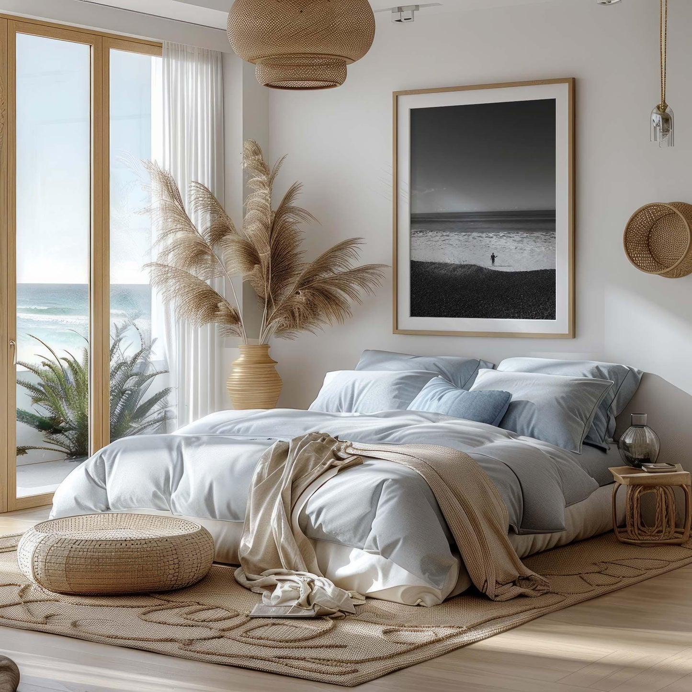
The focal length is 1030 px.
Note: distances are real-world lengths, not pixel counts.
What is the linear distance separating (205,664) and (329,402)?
280 centimetres

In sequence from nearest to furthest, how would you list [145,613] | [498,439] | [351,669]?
1. [351,669]
2. [145,613]
3. [498,439]

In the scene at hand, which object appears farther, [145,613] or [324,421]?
[324,421]

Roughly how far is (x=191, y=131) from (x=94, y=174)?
0.77 m

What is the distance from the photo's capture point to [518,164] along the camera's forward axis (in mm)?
6012

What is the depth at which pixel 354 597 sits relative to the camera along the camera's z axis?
3.95 m

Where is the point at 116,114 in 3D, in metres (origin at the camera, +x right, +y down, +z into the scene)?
(-1.41, -1.42, 6.30)

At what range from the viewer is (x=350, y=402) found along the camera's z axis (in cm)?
588

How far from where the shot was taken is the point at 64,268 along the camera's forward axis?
6055mm

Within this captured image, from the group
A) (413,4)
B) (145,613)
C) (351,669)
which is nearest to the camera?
(351,669)

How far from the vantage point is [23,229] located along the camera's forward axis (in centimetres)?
585

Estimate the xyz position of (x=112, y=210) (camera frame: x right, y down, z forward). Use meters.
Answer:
(-1.43, -0.83, 6.30)

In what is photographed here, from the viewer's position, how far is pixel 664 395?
5578 millimetres

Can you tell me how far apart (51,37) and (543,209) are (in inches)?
119

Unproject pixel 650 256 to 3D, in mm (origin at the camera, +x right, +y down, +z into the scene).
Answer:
(1649, -483, 5562)

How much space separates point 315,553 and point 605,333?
7.99 ft

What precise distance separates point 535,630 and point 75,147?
4008 millimetres

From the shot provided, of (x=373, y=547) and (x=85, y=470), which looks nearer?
(x=373, y=547)

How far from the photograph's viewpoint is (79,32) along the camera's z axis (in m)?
6.06

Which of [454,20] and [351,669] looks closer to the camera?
[351,669]

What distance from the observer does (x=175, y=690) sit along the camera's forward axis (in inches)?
119

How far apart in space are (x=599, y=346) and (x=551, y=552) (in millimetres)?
1484

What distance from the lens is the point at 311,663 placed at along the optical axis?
10.6 feet
